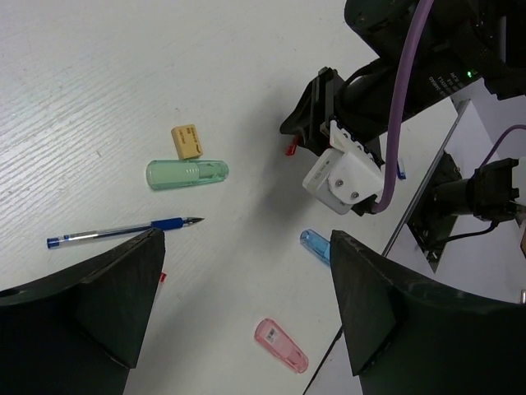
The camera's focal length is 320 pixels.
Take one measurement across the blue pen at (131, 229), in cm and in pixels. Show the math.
Actual size: about 13.7 cm
Edge pixels: (47, 243), (203, 219)
Size in the image = sqrt((203 - 47)^2 + (243 - 219)^2) = 158 px
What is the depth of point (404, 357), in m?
0.071
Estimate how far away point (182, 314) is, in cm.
31.4
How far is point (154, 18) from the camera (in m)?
0.327
